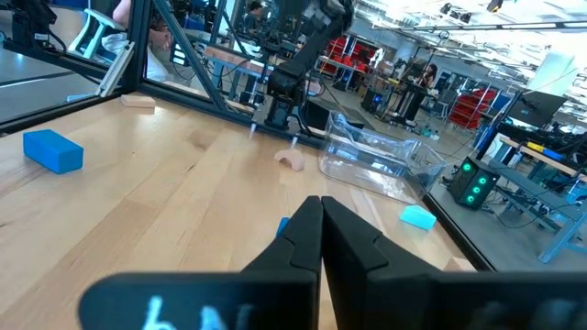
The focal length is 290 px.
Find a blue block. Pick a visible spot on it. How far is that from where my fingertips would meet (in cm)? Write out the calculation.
Where the fingertips would meet: pixel (321, 214), depth ≈ 10.9 cm
Blue block: pixel (49, 149), depth ≈ 34.8 cm
Forward = object depth − fingertip depth = 34.8 − 10.9 = 23.9 cm
Right of the fingertips ≈ -30.2 cm
Down from the fingertips ≈ -3.6 cm
Straight-line distance = √(forward² + right² + down²) = √(23.9² + (-30.2)² + (-3.6)²) = 38.7 cm
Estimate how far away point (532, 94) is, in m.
3.059
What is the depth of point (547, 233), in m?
3.421
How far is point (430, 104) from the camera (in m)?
4.420
